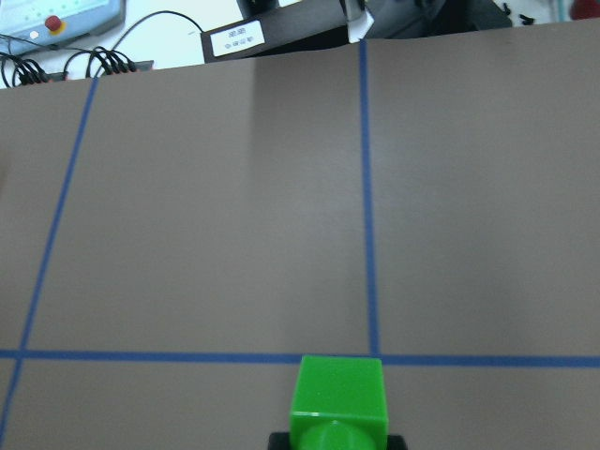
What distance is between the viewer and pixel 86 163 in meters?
0.589

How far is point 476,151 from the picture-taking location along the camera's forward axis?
490 mm

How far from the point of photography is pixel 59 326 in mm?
500

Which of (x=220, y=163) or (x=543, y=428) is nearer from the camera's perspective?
(x=543, y=428)

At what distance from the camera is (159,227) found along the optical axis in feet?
1.731

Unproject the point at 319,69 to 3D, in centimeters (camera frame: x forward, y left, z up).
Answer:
(57.9, -2.4, 20.5)

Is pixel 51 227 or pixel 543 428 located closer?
pixel 543 428

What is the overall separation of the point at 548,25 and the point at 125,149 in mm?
569

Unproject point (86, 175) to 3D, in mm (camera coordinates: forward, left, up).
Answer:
(581, 288, 64)

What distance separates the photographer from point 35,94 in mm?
663

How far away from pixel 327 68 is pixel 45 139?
0.414 meters

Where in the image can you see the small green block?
(337, 401)

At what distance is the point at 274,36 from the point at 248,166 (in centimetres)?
25.4

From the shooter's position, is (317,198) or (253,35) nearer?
(317,198)

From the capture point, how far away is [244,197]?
20.57 inches

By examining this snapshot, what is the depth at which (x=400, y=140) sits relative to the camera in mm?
514

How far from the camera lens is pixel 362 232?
477mm

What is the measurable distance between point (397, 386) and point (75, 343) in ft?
1.161
